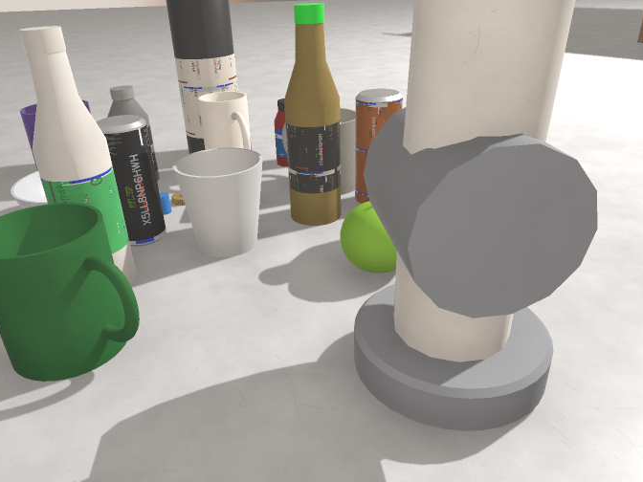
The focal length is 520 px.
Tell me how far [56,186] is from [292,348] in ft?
0.780

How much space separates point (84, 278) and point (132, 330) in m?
0.050

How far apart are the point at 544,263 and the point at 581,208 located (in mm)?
34

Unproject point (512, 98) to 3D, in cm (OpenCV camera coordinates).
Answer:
(9.4, -7.0, 26.1)

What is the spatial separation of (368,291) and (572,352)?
0.169 m

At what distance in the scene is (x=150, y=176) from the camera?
0.542 meters

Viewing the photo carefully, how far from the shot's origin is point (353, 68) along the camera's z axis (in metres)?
1.502

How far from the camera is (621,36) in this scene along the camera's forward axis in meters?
1.854

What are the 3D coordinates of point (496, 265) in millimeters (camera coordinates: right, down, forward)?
(94, 13, 286)

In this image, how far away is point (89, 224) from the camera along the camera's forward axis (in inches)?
16.16

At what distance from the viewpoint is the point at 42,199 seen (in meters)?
0.641

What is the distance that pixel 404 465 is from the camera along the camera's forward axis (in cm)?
31.1

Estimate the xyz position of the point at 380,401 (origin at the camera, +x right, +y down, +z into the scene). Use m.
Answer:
(0.039, 0.107, 0.350)

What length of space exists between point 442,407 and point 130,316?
218 mm

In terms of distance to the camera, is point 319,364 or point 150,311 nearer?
point 319,364

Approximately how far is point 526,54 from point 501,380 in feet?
0.617

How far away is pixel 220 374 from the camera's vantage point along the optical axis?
1.255 ft

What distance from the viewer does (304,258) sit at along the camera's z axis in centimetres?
53.2

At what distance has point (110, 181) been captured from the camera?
451 millimetres
